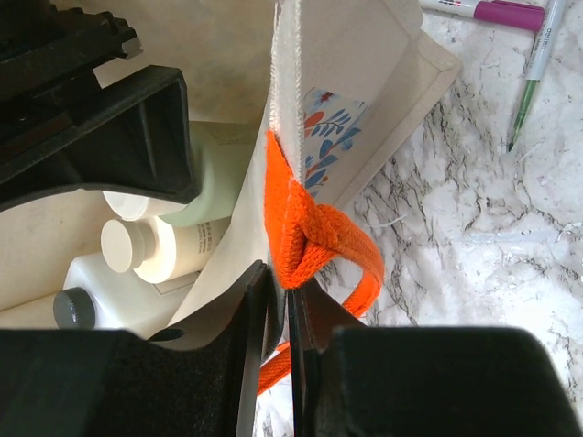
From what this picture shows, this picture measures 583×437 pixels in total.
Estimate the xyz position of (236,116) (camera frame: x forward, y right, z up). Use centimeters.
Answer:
(31.8, -4.9, 9.0)

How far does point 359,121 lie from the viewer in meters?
0.27

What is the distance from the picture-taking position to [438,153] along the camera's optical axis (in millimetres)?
274

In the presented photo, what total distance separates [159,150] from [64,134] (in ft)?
0.18

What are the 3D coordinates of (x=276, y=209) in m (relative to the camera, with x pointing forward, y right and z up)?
(0.124, -0.005, 0.003)

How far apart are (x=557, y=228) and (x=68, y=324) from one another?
0.35 meters

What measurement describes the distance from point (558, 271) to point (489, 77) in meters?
0.14

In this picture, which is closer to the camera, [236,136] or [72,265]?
[236,136]

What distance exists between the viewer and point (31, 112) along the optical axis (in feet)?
0.41

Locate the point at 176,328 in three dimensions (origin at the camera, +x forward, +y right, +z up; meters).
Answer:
(0.078, -0.025, -0.024)

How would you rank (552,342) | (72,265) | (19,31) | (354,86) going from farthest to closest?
(72,265) > (552,342) > (354,86) > (19,31)

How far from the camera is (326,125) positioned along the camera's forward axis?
0.24 metres

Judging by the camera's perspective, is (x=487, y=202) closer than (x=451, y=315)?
Yes

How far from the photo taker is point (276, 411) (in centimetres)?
40.4

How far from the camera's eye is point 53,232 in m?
0.28

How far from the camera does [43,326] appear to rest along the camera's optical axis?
0.28 m

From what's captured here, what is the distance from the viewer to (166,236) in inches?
10.36

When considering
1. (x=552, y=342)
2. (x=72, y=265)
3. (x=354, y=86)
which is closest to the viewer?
(x=354, y=86)

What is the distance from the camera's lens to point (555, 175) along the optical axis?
23.5 cm

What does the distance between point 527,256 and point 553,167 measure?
0.206ft

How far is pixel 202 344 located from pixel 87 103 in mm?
118

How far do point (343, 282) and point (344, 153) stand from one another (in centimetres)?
11.9

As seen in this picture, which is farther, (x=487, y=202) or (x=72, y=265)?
(x=72, y=265)
